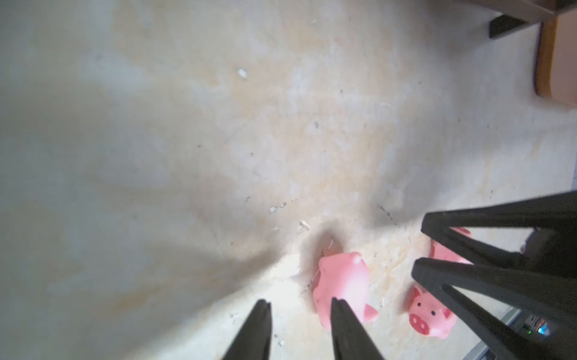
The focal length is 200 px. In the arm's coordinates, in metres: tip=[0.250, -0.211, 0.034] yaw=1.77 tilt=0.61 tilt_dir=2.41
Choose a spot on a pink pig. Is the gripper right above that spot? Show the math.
Pink pig: at (340, 280)
Going straight down, the gripper lands at: (274, 278)
Error right in the image ≈ 0.030 m
Error up in the image ≈ 0.001 m
Image right, in the arm's axes = (cos(yaw), sin(yaw)) = (cos(1.77), sin(1.77)) = (-0.198, 0.980)
Image up, in the arm's axes = (-sin(yaw), cos(yaw)) = (-0.980, -0.198)
Move = error right × image right + error up × image up = 0.030 × (-0.198, 0.980) + 0.001 × (-0.980, -0.198) = (-0.007, 0.029) m
Target = tip + move = (0.250, -0.211) + (-0.007, 0.029) = (0.243, -0.182) m
Distance to move = √((-0.007)² + 0.029²) = 0.030 m
Lined up (within 0.02 m)? 0.030 ≥ 0.02, so no
